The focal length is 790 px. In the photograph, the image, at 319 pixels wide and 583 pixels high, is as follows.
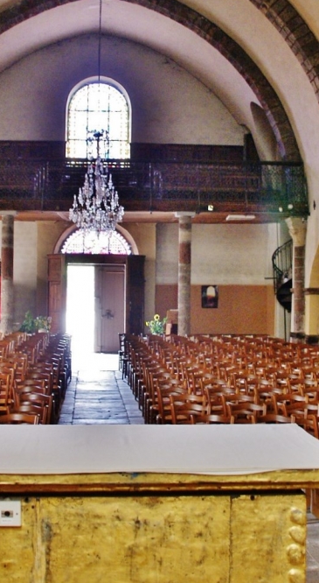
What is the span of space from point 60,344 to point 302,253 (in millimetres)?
7450

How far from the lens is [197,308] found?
27505 mm

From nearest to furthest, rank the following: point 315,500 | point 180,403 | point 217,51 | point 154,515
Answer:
point 154,515 → point 315,500 → point 180,403 → point 217,51

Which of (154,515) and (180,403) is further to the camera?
(180,403)

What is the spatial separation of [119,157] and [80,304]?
5.45m

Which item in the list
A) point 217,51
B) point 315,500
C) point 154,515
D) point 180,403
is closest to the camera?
point 154,515

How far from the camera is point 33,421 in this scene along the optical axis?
6.92m

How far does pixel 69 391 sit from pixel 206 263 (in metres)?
12.1

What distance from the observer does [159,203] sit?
21413 millimetres

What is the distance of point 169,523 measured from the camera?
306cm

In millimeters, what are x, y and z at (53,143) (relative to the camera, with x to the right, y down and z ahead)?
(-3547, -4953, 26465)

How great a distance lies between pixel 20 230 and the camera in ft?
89.5

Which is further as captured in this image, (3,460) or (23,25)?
(23,25)

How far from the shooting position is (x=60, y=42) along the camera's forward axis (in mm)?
27201

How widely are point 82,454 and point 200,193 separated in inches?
731

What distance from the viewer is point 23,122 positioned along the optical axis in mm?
26752

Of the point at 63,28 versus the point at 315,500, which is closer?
the point at 315,500

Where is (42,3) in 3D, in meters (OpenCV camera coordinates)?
(-3.41, -8.39, 22.82)

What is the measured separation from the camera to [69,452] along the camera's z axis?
332cm

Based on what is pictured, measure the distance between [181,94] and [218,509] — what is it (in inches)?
1003

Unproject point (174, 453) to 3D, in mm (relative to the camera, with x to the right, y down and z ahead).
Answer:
(63, 670, 3322)

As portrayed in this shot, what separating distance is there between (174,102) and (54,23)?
4904 mm

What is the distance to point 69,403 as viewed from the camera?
14.4 m
